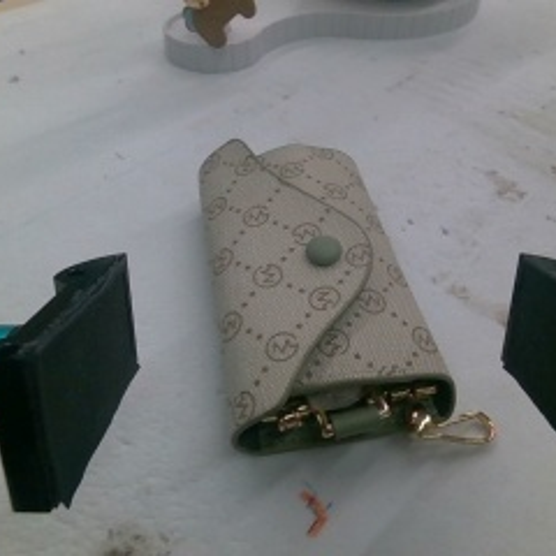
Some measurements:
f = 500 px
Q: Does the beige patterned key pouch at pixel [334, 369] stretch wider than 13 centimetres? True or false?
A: False
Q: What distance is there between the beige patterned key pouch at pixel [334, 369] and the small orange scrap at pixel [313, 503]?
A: My estimate is 3.5 centimetres.
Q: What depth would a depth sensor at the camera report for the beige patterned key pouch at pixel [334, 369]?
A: Close to 12.7 centimetres.
